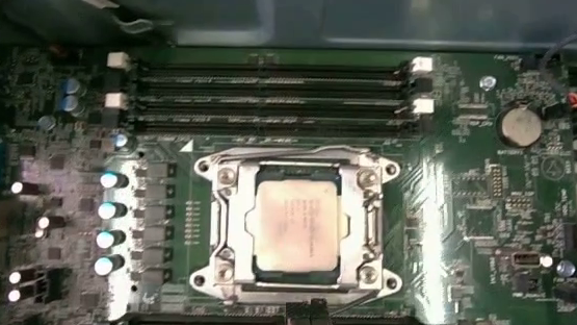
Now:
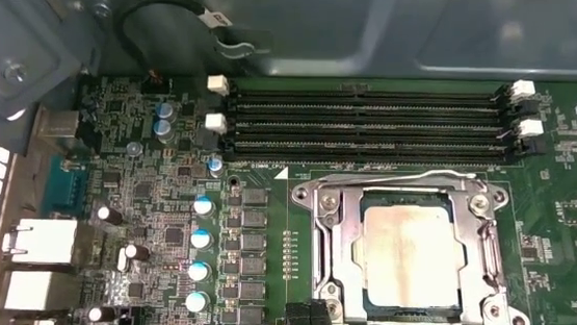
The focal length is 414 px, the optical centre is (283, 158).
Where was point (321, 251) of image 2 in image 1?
[218, 221]
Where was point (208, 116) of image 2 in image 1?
[108, 95]
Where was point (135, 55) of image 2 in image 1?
[30, 36]
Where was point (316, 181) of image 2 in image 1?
[217, 155]
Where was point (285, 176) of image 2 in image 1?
[190, 149]
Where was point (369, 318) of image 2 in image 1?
[257, 280]
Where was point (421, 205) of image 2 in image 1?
[313, 179]
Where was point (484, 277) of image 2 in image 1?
[364, 245]
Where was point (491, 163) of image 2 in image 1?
[388, 136]
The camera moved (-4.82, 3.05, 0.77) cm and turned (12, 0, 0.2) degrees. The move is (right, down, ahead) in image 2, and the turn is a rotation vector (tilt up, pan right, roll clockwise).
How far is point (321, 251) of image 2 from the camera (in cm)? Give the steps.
Same point in image 1: (218, 221)
Lens distortion: small
Corrected for the turn = (218, 221) rotated by (-12, 0, -0.2) degrees = (215, 314)
Shift in x = 215 - 321 = -106 px
Pixels from centre = 215 - 283 = -68 px
Depth = (focal length · move right - pixels from centre · move ahead) / shift = (414 · (-4.82) - (-68) · 0.77) / (-106) = (-1995.48 - (-52.36)) / (-106) = -1943.12 / (-106) = 18.3 cm
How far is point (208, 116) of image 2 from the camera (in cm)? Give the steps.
Same point in image 1: (108, 95)
Lens distortion: small
Corrected for the turn = (108, 95) rotated by (-12, 0, -0.2) degrees = (110, 183)
Shift in x = 110 - 208 = -98 px
Pixels from centre = 110 - 283 = -173 px
Depth = (focal length · move right - pixels from centre · move ahead) / shift = (414 · (-4.82) - (-173) · 0.77) / (-98) = (-1995.48 - (-133.21)) / (-98) = -1862.27 / (-98) = 19.0 cm
